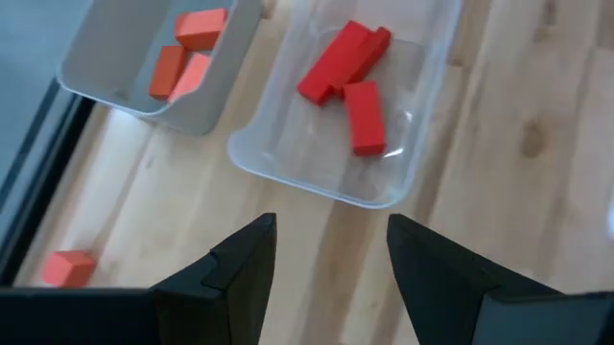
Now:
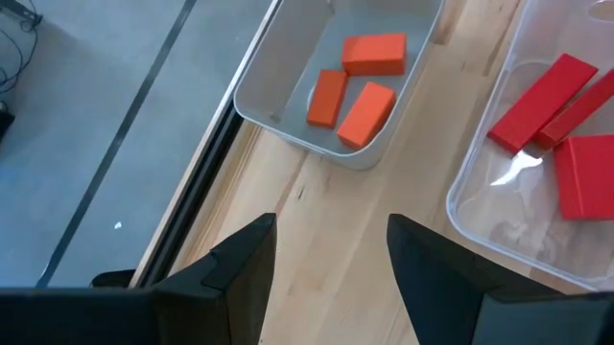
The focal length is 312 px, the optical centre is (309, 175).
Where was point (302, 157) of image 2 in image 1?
[151, 130]
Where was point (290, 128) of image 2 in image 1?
[138, 104]
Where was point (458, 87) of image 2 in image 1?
[278, 55]
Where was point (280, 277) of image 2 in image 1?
[133, 241]
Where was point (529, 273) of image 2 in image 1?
[332, 205]
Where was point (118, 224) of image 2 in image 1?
hidden
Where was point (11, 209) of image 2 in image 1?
out of view
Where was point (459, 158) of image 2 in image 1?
[279, 115]
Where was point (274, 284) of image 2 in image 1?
[128, 248]
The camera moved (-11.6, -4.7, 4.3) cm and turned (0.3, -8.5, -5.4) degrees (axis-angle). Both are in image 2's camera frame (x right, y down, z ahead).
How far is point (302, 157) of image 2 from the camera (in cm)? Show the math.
Same point in image 1: (151, 130)
Lens distortion: small
Without the rotation = (151, 130) rotated by (-0.3, 8.5, 5.4) degrees = (210, 123)
Parallax in x = 210 - 302 = -92 px
Pixels from centre = 210 - 309 = -99 px
Depth = (focal length * move right - pixels from centre * move ahead) / parallax = (312 * (-11.6) - (-99) * 4.3) / (-92) = (-3619.2 - (-425.7)) / (-92) = -3193.5 / (-92) = 34.7 cm
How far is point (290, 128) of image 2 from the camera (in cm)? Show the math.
Same point in image 1: (138, 104)
Lens distortion: small
Without the rotation = (138, 104) rotated by (-0.3, 8.5, 5.4) degrees = (201, 98)
Parallax in x = 201 - 290 = -89 px
Pixels from centre = 201 - 309 = -108 px
Depth = (focal length * move right - pixels from centre * move ahead) / parallax = (312 * (-11.6) - (-108) * 4.3) / (-89) = (-3619.2 - (-464.4)) / (-89) = -3154.8 / (-89) = 35.4 cm
